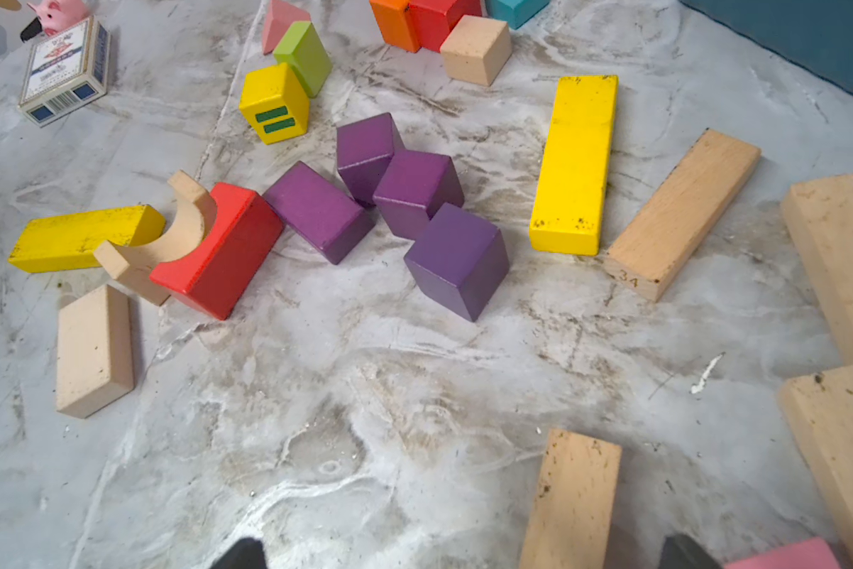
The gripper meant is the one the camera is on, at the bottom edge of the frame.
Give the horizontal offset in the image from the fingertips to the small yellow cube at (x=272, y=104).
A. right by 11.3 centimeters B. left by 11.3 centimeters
B
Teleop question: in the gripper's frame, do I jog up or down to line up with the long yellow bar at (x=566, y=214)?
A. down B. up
B
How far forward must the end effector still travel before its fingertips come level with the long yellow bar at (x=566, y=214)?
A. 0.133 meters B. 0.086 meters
A
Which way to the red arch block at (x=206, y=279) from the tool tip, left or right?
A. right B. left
B
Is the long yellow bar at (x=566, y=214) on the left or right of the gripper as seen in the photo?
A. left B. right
B
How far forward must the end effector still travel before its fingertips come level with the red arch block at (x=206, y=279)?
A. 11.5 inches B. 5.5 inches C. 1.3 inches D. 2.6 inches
B
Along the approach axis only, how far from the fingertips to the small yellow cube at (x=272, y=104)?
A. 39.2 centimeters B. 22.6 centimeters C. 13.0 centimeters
B
